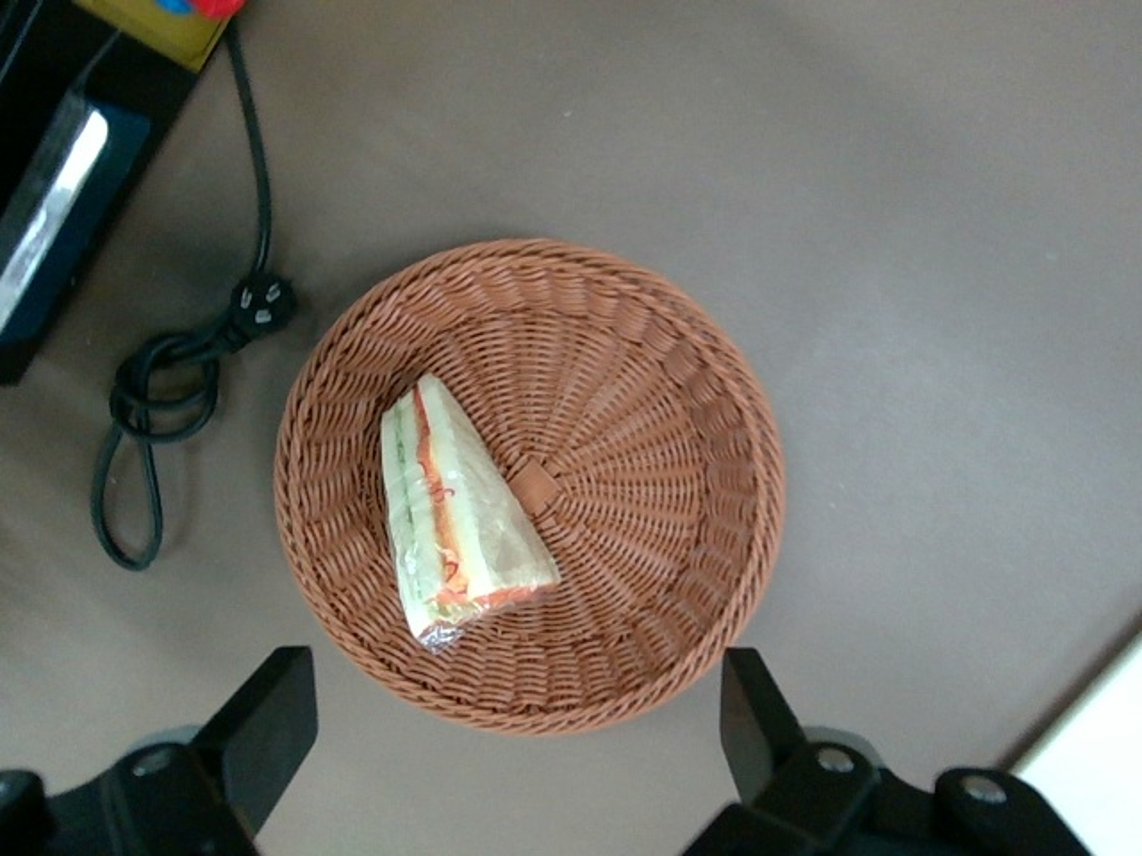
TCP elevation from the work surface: 28cm
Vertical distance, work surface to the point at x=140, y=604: 0cm
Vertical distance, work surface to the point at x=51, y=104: 10cm
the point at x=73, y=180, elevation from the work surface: 10cm
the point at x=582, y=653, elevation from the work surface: 2cm
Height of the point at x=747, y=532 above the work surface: 5cm
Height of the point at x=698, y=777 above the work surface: 0cm
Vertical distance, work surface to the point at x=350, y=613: 4cm
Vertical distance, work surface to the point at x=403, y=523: 9cm
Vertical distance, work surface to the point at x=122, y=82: 7cm
